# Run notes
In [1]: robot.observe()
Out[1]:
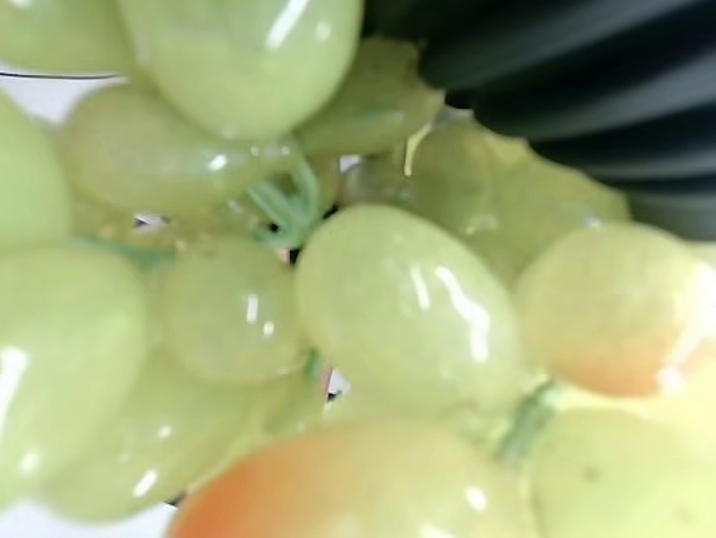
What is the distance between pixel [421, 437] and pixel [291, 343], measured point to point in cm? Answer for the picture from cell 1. 3.0
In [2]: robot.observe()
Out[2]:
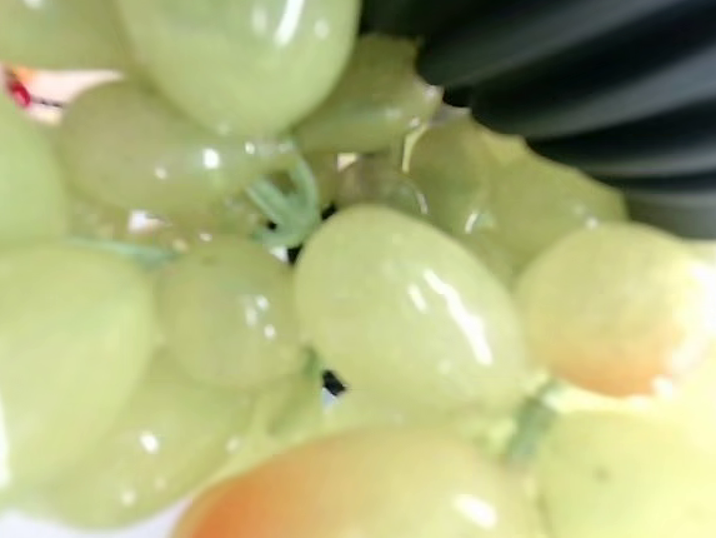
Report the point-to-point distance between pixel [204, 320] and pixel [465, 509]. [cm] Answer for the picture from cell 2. 5.8
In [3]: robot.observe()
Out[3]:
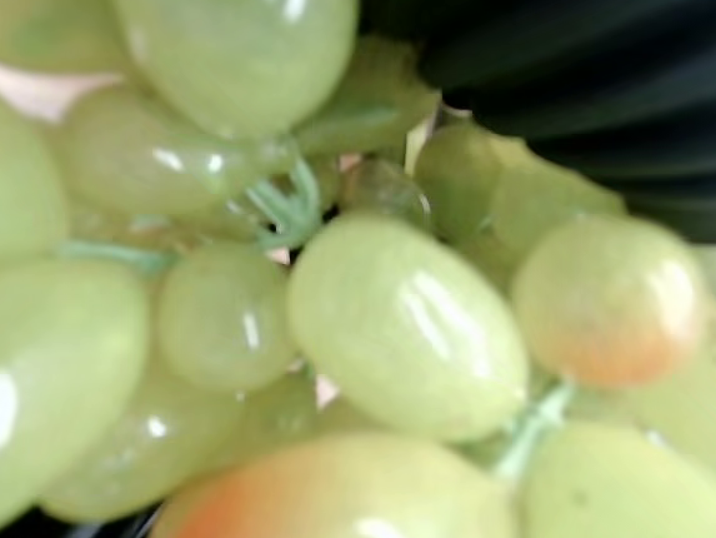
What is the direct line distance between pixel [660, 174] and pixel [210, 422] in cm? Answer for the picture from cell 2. 9.5
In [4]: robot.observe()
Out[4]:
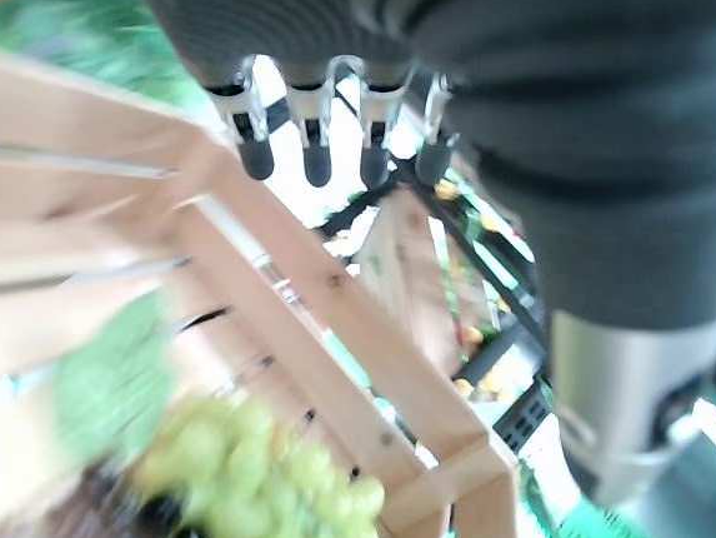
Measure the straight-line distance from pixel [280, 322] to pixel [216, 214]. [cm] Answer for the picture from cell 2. 3.1
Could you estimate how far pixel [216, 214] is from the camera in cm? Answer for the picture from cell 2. 8.9
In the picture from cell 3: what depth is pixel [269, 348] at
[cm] 7.6
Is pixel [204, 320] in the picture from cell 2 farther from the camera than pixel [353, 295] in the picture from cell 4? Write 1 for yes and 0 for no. 0
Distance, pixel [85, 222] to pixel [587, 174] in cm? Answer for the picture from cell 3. 9.3
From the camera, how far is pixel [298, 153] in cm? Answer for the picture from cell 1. 7.8
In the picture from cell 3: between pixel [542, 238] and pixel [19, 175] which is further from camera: pixel [542, 238]
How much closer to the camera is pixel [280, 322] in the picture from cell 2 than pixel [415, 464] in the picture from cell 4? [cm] 24.0
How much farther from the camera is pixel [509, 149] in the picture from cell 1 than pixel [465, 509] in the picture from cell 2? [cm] 3.3
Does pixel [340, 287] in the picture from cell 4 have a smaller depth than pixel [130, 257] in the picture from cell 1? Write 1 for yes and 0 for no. 0
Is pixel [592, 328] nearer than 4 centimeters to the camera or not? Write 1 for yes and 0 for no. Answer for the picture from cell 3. 0
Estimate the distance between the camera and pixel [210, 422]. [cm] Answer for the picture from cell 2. 7.9
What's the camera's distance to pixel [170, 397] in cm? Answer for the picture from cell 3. 7.5
